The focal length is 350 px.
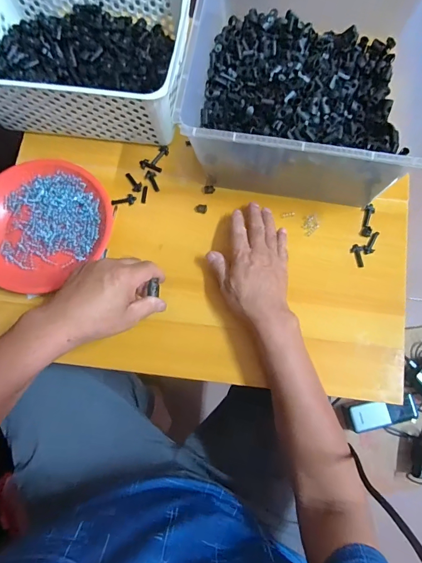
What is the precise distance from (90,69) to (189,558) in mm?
629

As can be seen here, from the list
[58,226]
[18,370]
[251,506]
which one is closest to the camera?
[18,370]

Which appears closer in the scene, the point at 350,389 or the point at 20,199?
the point at 350,389

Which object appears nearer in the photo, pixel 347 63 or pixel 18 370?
pixel 18 370

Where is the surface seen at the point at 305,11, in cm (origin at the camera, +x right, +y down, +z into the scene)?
(14.2, -39.5, 54.2)

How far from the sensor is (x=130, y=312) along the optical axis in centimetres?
40.4

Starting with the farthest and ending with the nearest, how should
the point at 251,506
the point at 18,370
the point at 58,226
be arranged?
the point at 58,226 > the point at 251,506 > the point at 18,370

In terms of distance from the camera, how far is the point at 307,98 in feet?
1.529

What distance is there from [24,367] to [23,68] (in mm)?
466

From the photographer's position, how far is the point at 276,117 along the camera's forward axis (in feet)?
1.512

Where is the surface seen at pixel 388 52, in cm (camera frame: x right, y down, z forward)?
(27.0, -34.2, 53.8)

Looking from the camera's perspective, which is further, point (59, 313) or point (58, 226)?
point (58, 226)

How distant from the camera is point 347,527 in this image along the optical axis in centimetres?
31.8

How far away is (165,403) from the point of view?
0.868 m

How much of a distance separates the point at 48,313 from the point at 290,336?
0.266 meters

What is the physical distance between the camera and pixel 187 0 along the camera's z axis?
1.613ft

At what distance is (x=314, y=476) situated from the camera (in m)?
0.359

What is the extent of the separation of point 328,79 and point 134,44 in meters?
0.289

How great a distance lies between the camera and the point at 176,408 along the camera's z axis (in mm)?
879

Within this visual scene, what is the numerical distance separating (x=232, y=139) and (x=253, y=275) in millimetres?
157

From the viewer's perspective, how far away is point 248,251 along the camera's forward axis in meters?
0.456

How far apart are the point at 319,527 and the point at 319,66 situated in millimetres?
577

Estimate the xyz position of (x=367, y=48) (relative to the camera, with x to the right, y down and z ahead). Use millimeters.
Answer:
(242, -353, 548)
